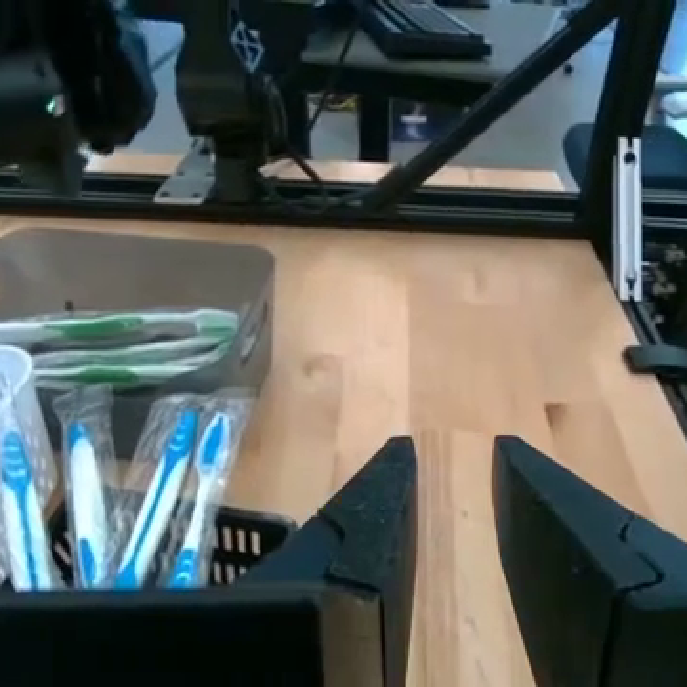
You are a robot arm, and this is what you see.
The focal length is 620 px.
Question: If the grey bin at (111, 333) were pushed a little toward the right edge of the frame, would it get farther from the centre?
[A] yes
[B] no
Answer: [B] no

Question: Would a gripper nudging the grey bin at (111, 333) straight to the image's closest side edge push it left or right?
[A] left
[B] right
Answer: [A] left

